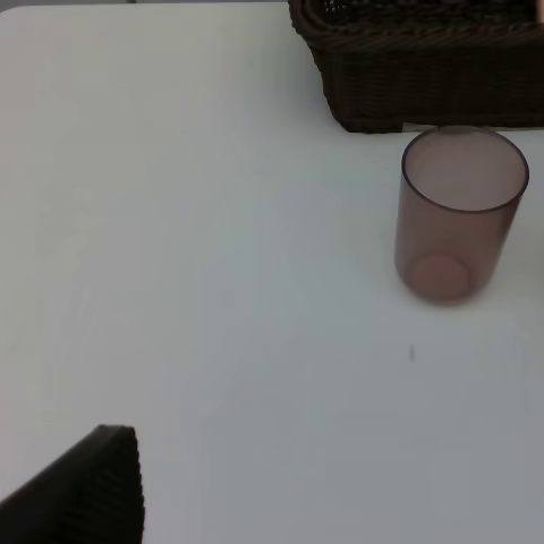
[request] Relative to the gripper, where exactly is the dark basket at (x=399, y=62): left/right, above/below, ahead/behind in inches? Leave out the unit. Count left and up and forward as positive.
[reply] (-1.8, 1.0, 15.0)
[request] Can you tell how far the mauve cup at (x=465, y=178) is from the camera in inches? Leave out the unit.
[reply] 15.5
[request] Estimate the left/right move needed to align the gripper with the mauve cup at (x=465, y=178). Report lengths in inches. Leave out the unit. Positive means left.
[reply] -3.0
